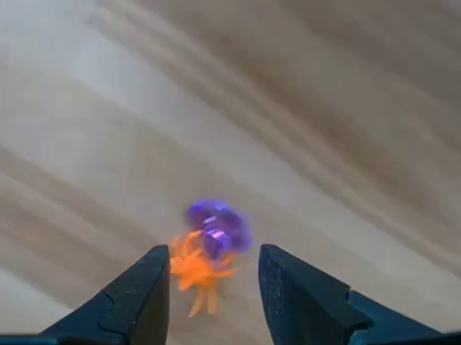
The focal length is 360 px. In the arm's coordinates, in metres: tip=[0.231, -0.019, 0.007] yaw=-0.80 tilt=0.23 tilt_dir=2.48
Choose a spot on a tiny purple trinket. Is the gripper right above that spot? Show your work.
Tiny purple trinket: pixel (214, 218)
Spot straight below the gripper: (227, 232)
Offset right in the image ≈ -0.005 m
Offset up in the image ≈ 0.005 m
Image right, in the arm's axes = (cos(yaw), sin(yaw)) = (cos(-0.80), sin(-0.80)) = (0.697, -0.717)
Image up, in the arm's axes = (-sin(yaw), cos(yaw)) = (0.717, 0.697)
Move = offset right * image right + offset up * image up = -0.005 * (0.697, -0.717) + 0.005 * (0.717, 0.697) = (0.000, 0.007) m
Goal = tip + move = (0.231, -0.019) + (0.000, 0.007) = (0.231, -0.012) m
Distance to move = sqrt(0.000^2 + 0.007^2) = 0.007 m
Lined up (within 0.02 m)? 0.007 < 0.02, so yes
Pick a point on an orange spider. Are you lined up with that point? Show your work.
Orange spider: pixel (196, 270)
Spot straight below the gripper: (227, 232)
Offset right in the image ≈ -0.011 m
Offset up in the image ≈ -0.017 m
Image right, in the arm's axes = (cos(yaw), sin(yaw)) = (cos(-0.80), sin(-0.80)) = (0.697, -0.717)
Image up, in the arm's axes = (-sin(yaw), cos(yaw)) = (0.717, 0.697)
Move = offset right * image right + offset up * image up = -0.011 * (0.697, -0.717) + (-0.017) * (0.717, 0.697) = (-0.020, -0.004) m
Goal = tip + move = (0.231, -0.019) + (-0.020, -0.004) = (0.211, -0.023) m
Distance to move = sqrt((-0.020)^2 + (-0.004)^2) = 0.02040 m
Lined up (within 0.02 m)? 0.02040 >= 0.02, so no
